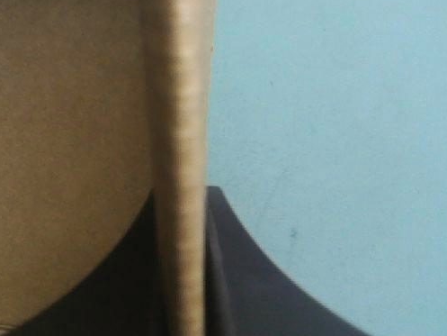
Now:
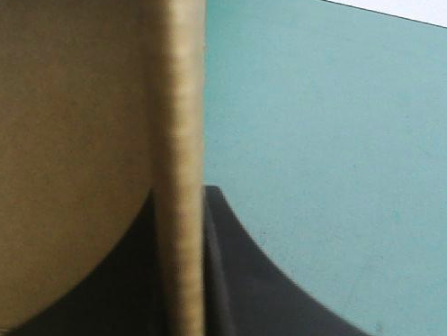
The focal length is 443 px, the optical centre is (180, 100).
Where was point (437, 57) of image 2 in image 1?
out of view
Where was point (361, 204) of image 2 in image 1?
[281, 118]
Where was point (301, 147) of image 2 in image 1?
[223, 68]
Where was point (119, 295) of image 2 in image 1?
on the gripper
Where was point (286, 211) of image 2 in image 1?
[208, 131]
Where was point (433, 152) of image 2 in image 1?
[352, 63]
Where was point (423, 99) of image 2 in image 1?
[344, 12]
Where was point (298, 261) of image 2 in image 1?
[219, 177]
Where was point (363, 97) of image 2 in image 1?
[286, 15]
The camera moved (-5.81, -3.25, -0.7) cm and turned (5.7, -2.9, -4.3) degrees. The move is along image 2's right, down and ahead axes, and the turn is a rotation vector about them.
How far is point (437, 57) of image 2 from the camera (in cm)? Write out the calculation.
In image 1: out of view, so can't triangulate
Depth by eye ≈ 52.3 cm
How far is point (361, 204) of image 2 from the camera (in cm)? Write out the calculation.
In image 1: (281, 118)
Lens distortion: small
With the camera's turn undone = (281, 118) rotated by (-5.7, 2.9, 4.3) degrees = (303, 172)
Disparity in x = 303 - 361 = -58 px
Pixels from centre = 303 - 180 = 123 px
Depth = (focal length × move right - pixels from centre × move ahead) / disparity = (443 × (-5.81) - 123 × (-0.7)) / (-58) = (-2573.83 - (-86.1)) / (-58) = -2487.73 / (-58) = 42.9 cm
